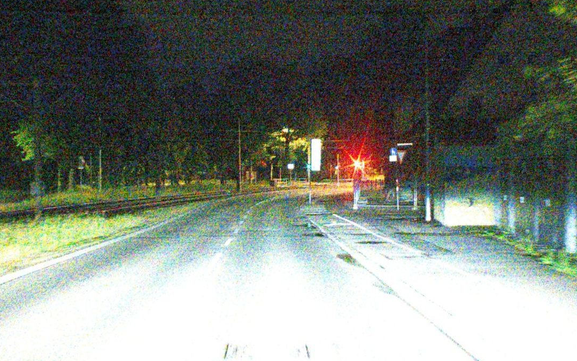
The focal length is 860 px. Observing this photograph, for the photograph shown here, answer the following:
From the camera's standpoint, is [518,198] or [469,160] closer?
[518,198]

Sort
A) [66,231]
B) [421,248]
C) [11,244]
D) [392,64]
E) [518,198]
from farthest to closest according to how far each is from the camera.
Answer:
[392,64]
[518,198]
[66,231]
[421,248]
[11,244]

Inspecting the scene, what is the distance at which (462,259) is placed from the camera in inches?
635

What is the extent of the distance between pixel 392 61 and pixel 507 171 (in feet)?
156

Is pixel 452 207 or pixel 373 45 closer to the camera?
pixel 452 207

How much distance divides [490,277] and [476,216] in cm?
1686

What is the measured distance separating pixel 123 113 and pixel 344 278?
56524 millimetres

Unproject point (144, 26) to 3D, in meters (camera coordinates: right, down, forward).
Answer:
(-13.11, -13.38, 78.88)

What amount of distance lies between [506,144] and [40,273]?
17.1 m

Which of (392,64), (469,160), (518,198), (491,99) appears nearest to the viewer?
(518,198)

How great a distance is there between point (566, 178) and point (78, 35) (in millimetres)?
50029

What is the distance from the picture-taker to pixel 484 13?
62.1 meters

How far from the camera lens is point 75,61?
58045mm

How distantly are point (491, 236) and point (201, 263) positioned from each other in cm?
912

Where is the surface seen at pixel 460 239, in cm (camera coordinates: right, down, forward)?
(426, 138, 2138)

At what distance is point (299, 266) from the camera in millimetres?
15792

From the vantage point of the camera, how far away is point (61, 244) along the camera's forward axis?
18756 millimetres

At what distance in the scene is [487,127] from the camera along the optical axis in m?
29.8

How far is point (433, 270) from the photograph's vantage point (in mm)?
14225

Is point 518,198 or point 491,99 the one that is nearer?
point 518,198

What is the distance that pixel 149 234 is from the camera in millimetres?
24327

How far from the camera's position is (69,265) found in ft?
50.5

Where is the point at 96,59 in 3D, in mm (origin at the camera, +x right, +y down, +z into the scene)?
(-14048, -8412, 63199)
